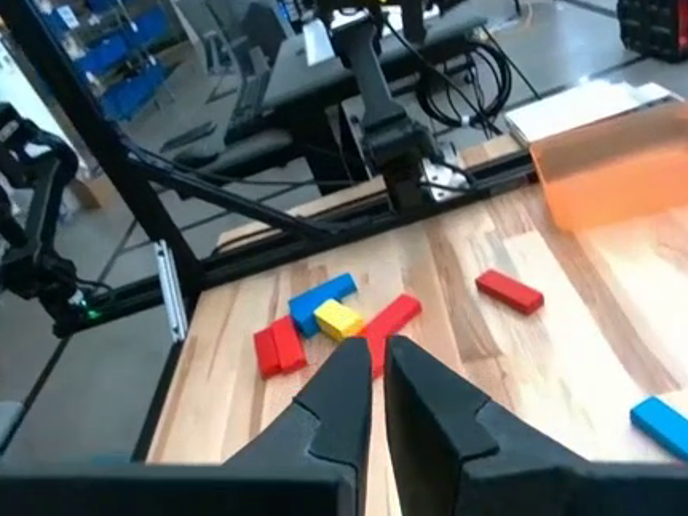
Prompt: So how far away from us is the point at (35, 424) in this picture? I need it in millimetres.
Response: The camera is 2167 millimetres from the point at (35, 424).

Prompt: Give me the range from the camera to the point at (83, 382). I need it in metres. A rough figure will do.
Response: It's roughly 2.31 metres from the lens.

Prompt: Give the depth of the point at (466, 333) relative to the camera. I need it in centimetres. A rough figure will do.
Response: I'd estimate 55 centimetres.

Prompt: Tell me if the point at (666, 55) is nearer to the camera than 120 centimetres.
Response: no

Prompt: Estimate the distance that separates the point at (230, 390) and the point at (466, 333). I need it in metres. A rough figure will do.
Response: 0.28 metres

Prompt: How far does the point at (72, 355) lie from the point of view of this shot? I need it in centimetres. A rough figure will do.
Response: About 255 centimetres.

